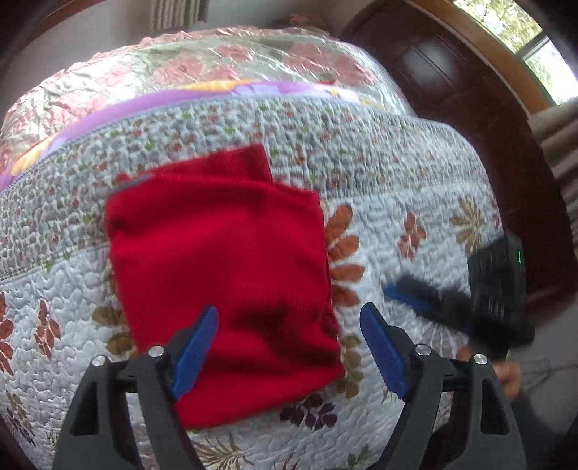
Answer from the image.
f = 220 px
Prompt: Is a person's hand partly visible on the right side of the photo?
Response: Yes, part of a person's hand is visible on the right side, holding a dark device.

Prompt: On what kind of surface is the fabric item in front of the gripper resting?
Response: It is resting on a light-coloured cover with a floral and leaf pattern.

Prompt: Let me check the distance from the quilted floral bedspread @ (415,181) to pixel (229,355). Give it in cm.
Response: About 39.3 centimetres.

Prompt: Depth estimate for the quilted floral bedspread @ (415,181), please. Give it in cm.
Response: About 34.2 centimetres.

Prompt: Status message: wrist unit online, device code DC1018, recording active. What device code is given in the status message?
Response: DC1018

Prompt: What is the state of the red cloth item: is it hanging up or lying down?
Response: The red cloth item is lying down, spread loosely with some folds.

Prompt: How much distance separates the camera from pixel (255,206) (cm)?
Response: It's roughly 22.8 centimetres from the lens.

